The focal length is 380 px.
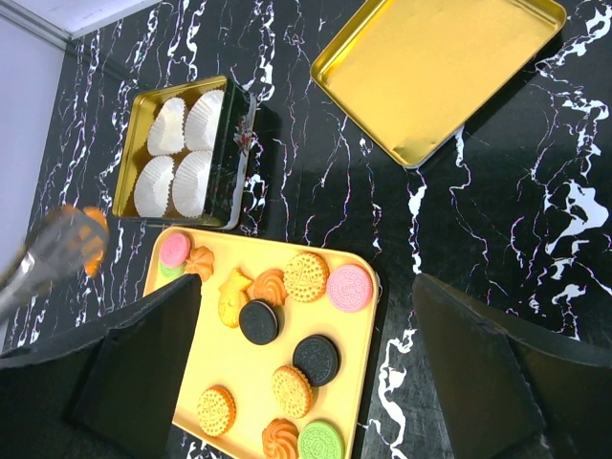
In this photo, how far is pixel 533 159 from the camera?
298 millimetres

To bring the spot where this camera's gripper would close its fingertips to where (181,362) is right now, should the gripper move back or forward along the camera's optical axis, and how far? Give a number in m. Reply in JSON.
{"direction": "back", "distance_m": 0.022}

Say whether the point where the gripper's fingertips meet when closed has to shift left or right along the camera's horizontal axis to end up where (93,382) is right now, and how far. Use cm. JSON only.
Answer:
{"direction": "left", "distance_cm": 4.3}

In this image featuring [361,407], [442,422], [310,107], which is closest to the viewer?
[442,422]

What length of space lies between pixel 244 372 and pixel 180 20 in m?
0.52

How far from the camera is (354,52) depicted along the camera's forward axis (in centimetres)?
39.9

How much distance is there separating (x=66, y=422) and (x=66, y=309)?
62.2cm

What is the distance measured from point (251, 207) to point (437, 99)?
0.737 ft

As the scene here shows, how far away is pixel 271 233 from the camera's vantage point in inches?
16.23

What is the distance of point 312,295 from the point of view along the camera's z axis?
1.175 feet

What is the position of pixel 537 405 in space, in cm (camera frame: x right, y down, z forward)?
(4.2, 3.2, 6.9)

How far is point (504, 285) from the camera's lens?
0.959 feet

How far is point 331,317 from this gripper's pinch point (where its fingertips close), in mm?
216

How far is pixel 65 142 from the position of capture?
2.216 feet

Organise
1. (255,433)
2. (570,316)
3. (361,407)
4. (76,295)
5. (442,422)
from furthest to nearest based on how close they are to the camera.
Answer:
(76,295), (255,433), (361,407), (442,422), (570,316)

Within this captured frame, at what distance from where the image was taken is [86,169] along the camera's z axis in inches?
24.57

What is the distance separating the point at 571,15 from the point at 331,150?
230mm

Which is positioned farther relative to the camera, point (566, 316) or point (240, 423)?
point (240, 423)

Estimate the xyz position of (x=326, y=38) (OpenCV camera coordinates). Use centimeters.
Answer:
(1.9, -22.1, 42.2)

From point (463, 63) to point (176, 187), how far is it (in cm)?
34.0

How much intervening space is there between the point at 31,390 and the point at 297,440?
1.076 ft

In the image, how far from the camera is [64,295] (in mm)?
593

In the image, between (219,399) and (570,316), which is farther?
(219,399)

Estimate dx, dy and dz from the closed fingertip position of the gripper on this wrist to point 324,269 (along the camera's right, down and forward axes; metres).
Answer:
(0.016, 0.015, 0.212)

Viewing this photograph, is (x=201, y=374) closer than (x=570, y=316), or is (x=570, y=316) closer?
(x=570, y=316)

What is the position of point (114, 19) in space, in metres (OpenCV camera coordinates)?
(-0.353, -0.386, 0.667)

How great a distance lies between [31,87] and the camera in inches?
28.53
